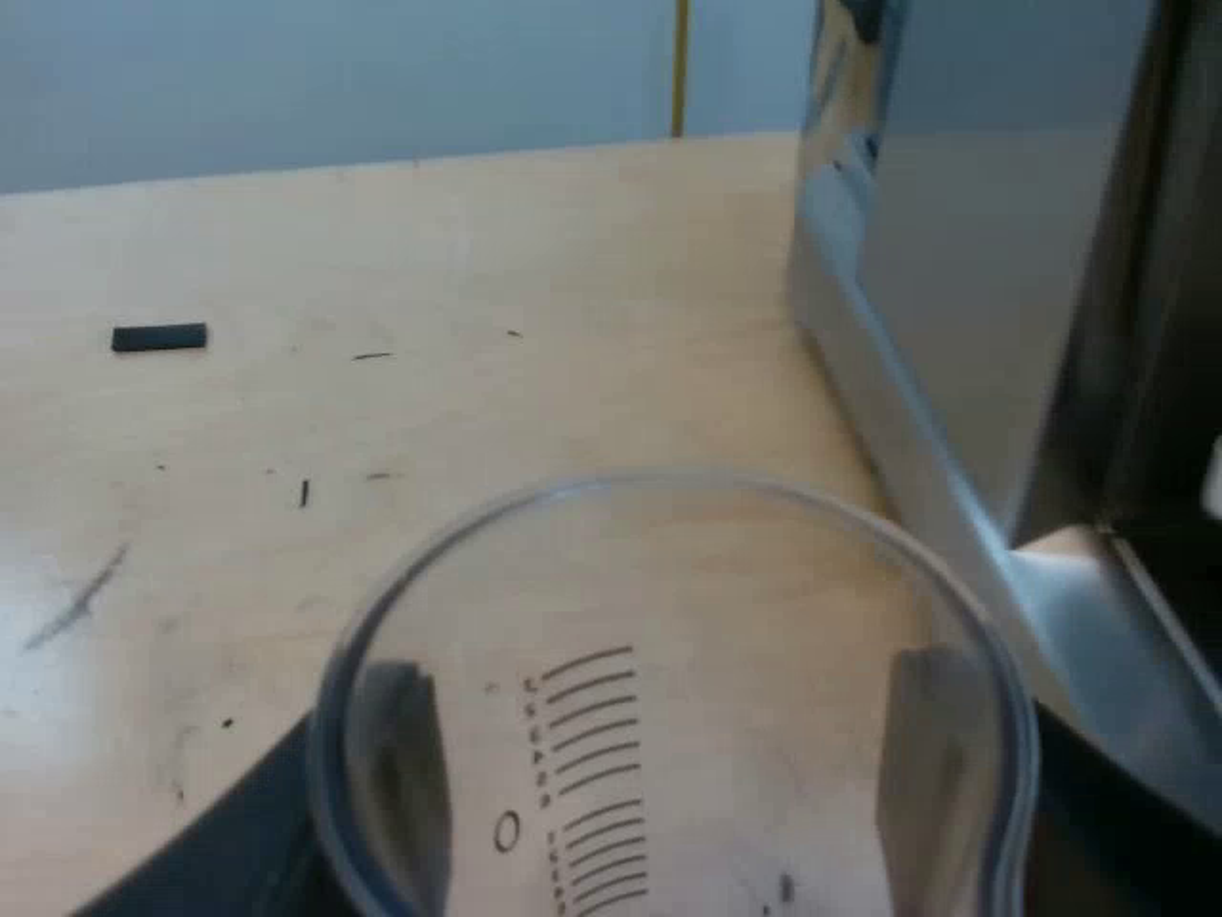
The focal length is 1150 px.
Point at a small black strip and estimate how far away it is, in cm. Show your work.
Location: (161, 339)
Edges: (111, 341), (208, 335)
Size in pixels = √((208 − 111)² + (341 − 335)²) = 97 px
Real size ≈ 3.2 cm
Depth = focal length × real size ÷ size in pixels = 1150 × 3.2 ÷ 97 = 37.9 cm
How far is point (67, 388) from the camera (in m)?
0.386
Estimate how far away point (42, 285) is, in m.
0.431
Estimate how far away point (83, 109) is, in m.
0.888
